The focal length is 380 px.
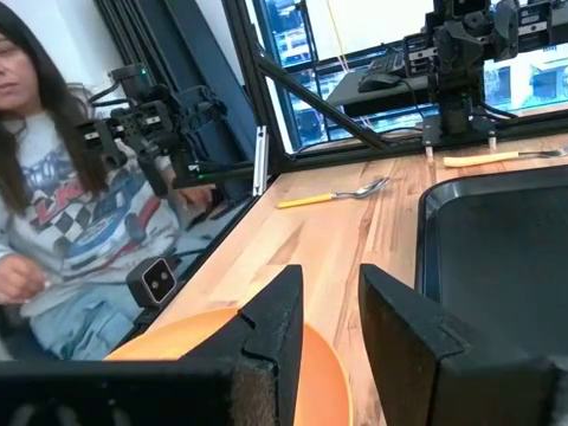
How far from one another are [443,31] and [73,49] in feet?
9.186

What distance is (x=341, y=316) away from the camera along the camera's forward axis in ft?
1.237

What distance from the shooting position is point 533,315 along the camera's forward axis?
30.8cm

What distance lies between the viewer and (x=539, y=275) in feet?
1.139

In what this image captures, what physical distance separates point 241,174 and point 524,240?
0.626 meters

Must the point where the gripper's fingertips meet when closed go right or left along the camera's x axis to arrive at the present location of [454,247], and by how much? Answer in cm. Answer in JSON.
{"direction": "right", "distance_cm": 17.6}

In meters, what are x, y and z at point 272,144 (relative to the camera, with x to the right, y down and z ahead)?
(-0.023, -0.145, 0.824)

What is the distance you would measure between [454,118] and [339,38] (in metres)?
2.870

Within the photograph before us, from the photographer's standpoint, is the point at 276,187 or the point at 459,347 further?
the point at 276,187

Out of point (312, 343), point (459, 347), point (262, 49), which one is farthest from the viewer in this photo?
point (262, 49)

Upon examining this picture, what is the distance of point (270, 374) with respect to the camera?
51 mm

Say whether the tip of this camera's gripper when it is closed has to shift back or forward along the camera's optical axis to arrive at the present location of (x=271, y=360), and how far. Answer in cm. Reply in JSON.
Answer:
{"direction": "back", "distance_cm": 5.1}

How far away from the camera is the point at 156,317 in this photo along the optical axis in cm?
46.0

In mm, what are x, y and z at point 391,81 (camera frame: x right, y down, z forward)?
(316, -389, 1121)

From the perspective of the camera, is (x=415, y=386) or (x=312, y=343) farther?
(x=312, y=343)

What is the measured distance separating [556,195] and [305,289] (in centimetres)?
33.1

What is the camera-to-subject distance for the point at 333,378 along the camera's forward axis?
27.9cm

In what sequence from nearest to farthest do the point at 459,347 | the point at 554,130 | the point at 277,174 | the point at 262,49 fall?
the point at 459,347
the point at 554,130
the point at 262,49
the point at 277,174

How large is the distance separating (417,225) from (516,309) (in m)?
0.191

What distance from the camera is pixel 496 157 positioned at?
0.610 meters

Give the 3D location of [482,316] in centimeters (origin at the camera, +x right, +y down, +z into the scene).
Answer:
(17.0, 8.9, 32.2)

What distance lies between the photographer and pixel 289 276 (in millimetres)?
95

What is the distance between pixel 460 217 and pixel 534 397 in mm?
479

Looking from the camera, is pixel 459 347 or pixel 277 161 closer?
pixel 459 347

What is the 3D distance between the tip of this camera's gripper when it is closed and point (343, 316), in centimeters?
28.3

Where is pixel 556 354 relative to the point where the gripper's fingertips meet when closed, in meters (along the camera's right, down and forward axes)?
(0.184, 0.084, 0.161)

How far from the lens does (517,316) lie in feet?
1.020
